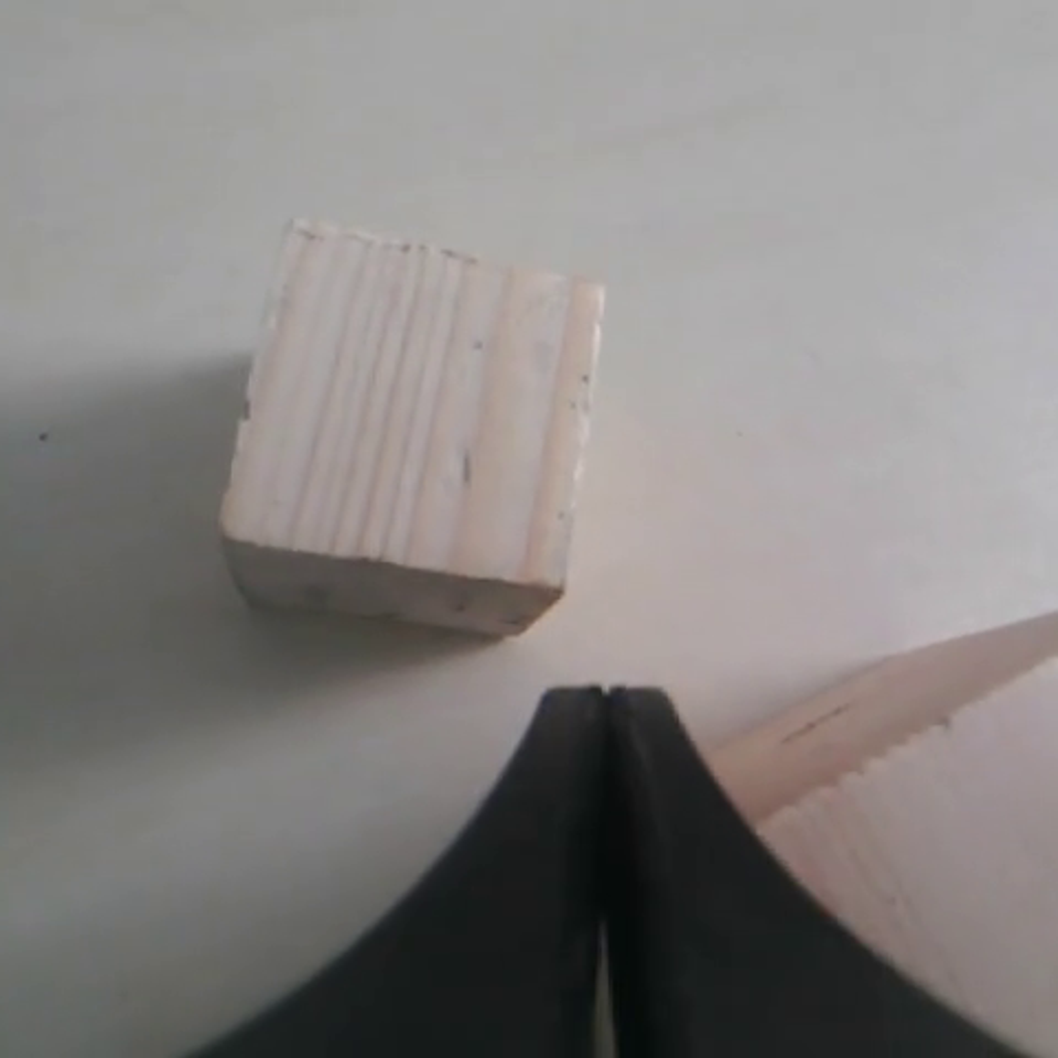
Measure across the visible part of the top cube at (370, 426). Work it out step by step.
Actual span ≈ 4.7 cm
Opposite edges: (248, 406), (581, 461)
Apparent span = √((581 - 248)² + (461 - 406)²) = 338 px
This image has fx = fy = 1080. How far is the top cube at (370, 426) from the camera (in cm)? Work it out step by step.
Distance = focal length · actual span / apparent span = 1080 · 4.7 / 338 = 15.0 cm
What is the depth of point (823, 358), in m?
0.234
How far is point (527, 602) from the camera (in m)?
0.166
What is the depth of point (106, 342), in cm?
19.9
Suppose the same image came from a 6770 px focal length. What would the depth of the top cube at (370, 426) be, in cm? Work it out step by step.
Distance = focal length · actual span / apparent span = 6770 · 4.7 / 338 = 94.1 cm
